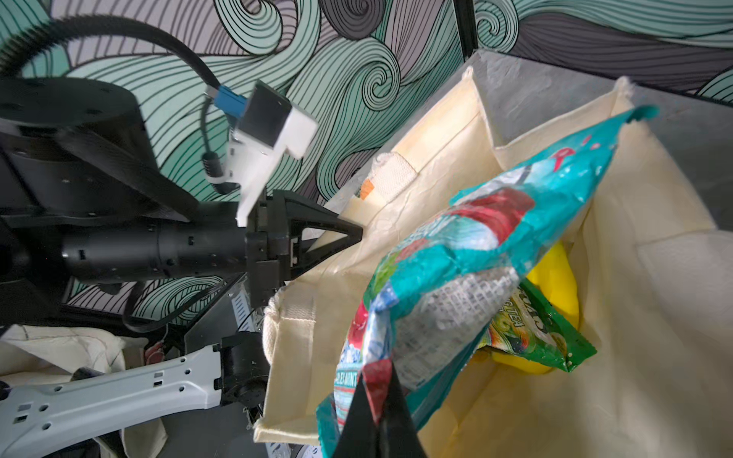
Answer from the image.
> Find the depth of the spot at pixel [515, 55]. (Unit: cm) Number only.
60.0
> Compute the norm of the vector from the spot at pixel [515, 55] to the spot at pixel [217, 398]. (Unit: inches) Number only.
32.7
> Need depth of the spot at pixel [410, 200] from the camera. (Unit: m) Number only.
0.249
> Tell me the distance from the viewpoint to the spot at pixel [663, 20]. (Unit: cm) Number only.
38.0
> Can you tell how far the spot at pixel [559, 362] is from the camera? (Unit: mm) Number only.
231
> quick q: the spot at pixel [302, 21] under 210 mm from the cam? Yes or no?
No.
